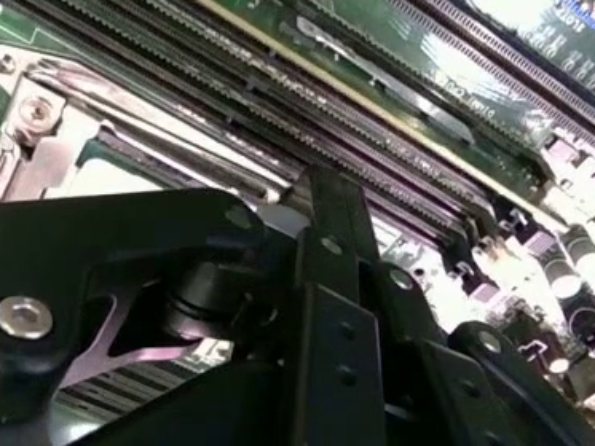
- the surface at 286,59 camera depth: 0.150 m
- estimated depth of the surface at 32,88: 0.153 m
- the surface at 72,234 distance to camera: 0.090 m
- distance from camera to the surface at 206,284: 0.109 m
